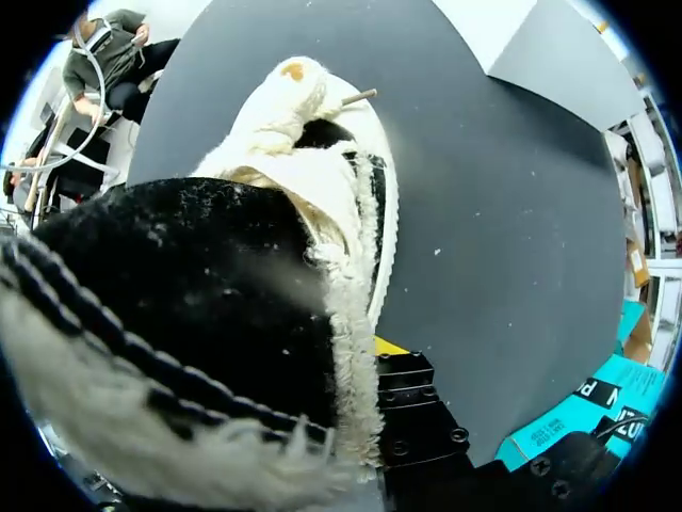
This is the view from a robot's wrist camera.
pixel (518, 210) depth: 13.3 centimeters
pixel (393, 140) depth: 13.7 centimeters
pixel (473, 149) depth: 13.5 centimeters
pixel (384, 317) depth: 13.5 centimeters
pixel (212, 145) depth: 14.2 centimeters
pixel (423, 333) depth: 13.4 centimeters
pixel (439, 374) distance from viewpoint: 13.3 centimeters
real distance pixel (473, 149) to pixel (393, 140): 6.3 centimeters
